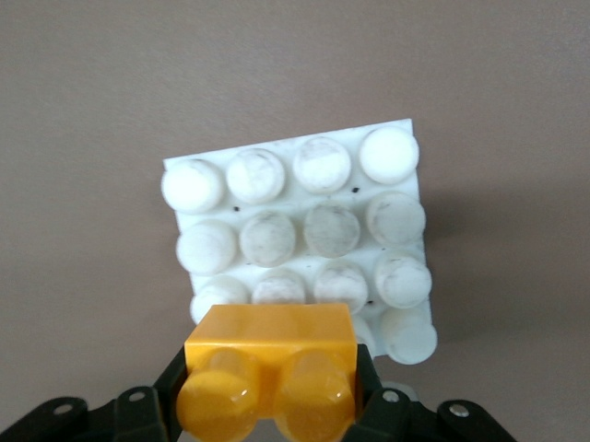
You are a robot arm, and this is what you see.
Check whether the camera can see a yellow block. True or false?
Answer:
true
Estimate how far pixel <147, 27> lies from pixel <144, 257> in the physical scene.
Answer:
I'd say 12.1cm.
